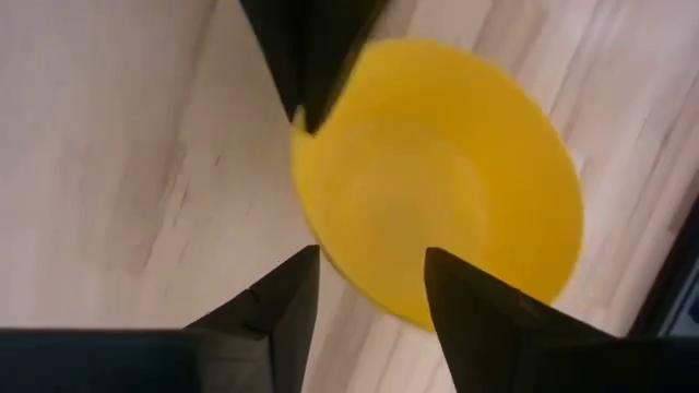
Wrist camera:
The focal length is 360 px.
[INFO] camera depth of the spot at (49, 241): 17.4 centimetres.
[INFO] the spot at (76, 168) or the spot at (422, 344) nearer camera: The spot at (76, 168).
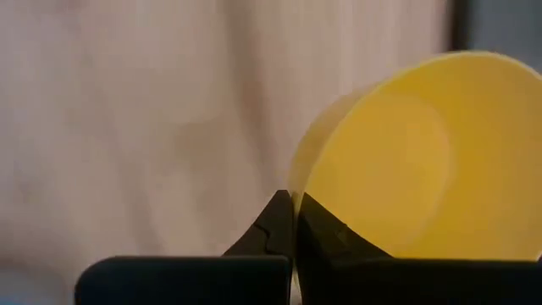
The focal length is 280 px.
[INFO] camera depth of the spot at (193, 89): 26.5 centimetres.
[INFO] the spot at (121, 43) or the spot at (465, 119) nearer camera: The spot at (465, 119).
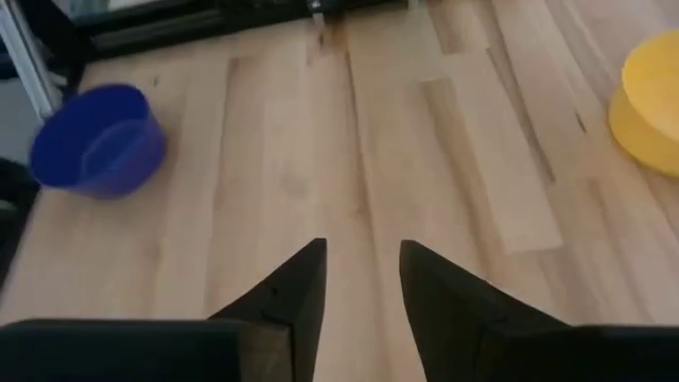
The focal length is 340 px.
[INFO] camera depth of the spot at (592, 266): 24.3 centimetres.
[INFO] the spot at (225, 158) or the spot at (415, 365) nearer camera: The spot at (415, 365).
